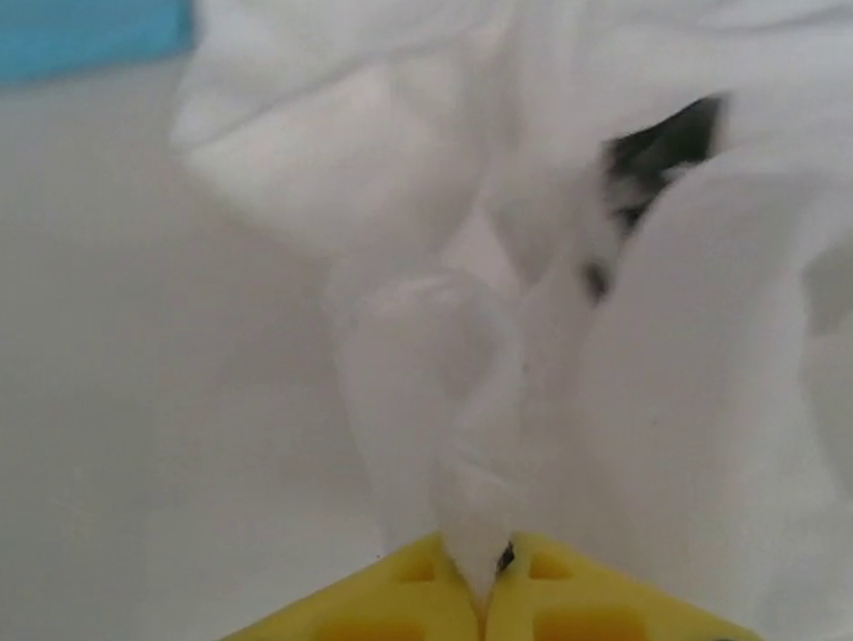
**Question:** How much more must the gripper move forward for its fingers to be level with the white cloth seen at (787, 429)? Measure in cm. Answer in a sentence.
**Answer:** Moving straight along its axis, the tool tip reaches the level of the white cloth seen at (787, 429) after 11.3 cm.

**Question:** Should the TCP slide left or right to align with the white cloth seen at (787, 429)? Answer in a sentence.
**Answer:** Aligning the TCP with the white cloth seen at (787, 429) requires a shift to the right.

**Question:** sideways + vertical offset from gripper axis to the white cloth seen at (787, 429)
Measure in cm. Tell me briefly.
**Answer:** Move 9.6 cm right and 5.6 cm down.

